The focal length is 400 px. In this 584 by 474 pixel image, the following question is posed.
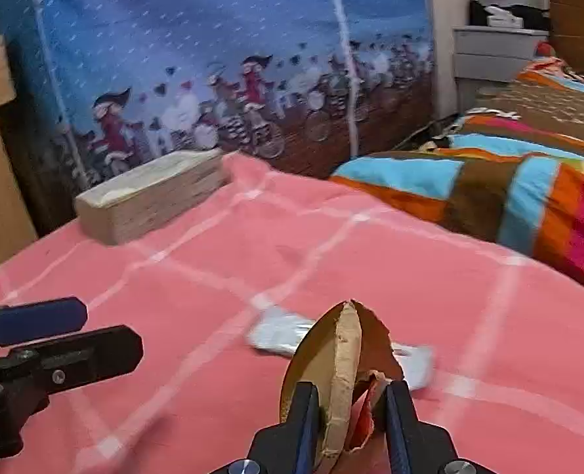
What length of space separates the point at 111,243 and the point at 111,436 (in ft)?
0.63

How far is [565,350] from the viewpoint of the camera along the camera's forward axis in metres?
0.14

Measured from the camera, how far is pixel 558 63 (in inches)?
57.88

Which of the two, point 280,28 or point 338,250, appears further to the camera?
point 280,28

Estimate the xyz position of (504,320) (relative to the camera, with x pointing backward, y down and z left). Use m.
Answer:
(-0.161, 0.036, -0.095)

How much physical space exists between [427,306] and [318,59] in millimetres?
982

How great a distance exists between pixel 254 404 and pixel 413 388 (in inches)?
2.43

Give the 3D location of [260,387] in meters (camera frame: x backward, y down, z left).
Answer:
(-0.154, 0.060, 0.014)

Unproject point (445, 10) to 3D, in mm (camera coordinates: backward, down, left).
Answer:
(-1638, -1126, -689)

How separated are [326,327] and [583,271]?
380 mm

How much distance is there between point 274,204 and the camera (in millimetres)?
306

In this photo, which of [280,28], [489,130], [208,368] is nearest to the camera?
[208,368]

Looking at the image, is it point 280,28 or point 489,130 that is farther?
point 280,28

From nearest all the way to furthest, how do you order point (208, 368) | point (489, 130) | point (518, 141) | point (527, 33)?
point (208, 368) < point (518, 141) < point (489, 130) < point (527, 33)

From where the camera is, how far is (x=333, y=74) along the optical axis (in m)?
1.07

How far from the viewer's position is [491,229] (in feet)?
1.39

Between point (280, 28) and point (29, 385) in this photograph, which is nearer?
point (29, 385)

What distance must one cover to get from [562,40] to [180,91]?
195.6cm

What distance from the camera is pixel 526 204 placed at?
0.40 m

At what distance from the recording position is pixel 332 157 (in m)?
1.17

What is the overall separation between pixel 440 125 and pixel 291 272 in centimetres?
180.3

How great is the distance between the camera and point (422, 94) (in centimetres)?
150.4

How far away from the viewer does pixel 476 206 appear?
1.415ft
